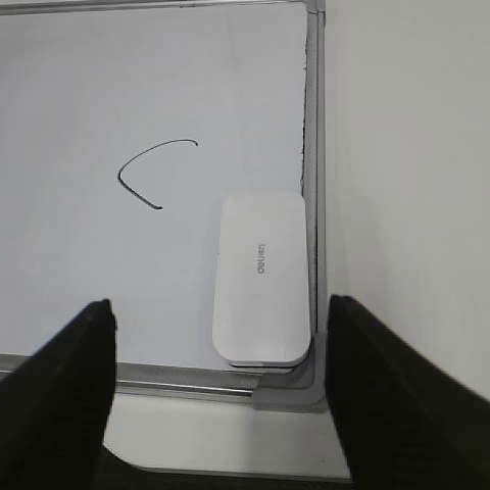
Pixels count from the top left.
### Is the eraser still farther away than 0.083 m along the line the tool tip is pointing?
yes

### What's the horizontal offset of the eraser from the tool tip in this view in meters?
Approximately 0.033 m right.

